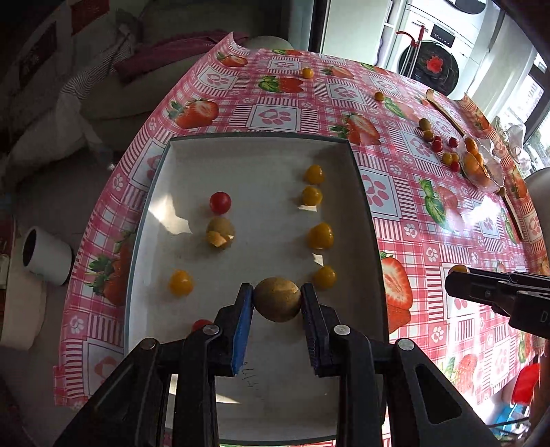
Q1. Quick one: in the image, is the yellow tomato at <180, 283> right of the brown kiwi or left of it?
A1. left

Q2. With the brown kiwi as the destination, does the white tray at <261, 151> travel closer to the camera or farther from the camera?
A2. closer

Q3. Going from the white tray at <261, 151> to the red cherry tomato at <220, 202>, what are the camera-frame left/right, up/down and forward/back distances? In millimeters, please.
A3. left: 35, down: 66 and back: 40

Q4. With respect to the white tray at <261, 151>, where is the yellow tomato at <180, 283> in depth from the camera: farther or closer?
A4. closer

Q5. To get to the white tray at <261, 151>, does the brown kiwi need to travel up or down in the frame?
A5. up

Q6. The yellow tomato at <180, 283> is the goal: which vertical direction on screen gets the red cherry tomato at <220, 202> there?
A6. down

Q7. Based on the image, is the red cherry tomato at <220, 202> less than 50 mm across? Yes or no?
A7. yes

